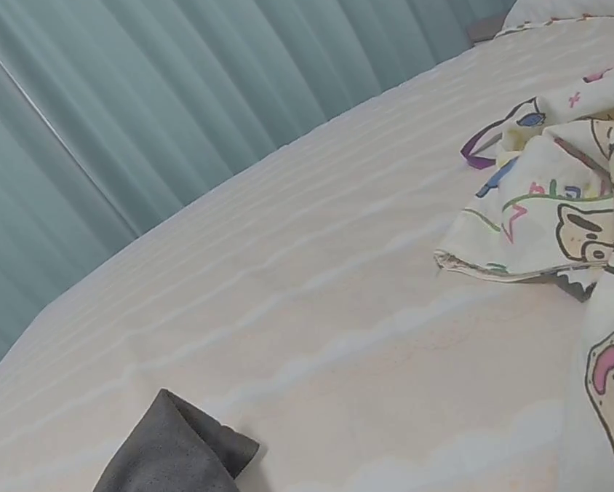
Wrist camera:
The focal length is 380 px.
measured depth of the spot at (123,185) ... 1.306 m
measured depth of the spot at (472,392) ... 0.122 m
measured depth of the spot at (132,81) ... 1.194 m
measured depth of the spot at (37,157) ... 1.248 m
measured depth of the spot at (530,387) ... 0.110 m
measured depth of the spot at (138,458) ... 0.110 m
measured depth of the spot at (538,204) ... 0.161 m
